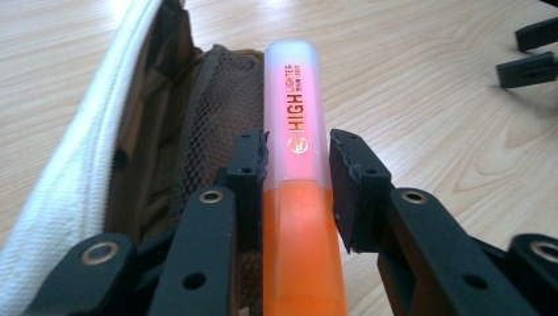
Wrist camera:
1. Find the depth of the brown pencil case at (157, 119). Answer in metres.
0.217 metres
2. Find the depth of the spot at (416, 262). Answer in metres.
0.059 metres
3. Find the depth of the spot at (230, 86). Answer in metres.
0.192 metres
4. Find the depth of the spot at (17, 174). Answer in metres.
0.197 metres
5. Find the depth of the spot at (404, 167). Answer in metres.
0.212 metres
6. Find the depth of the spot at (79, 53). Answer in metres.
0.281 metres
